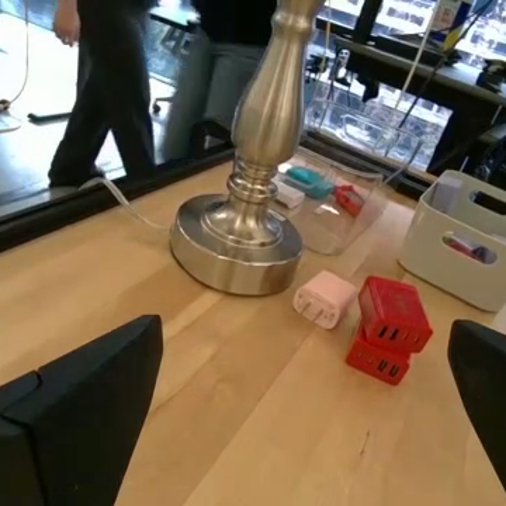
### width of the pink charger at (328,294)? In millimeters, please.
42

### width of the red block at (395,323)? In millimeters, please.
47

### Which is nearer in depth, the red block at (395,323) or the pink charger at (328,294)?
red block

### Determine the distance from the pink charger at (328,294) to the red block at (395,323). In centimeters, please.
7.3

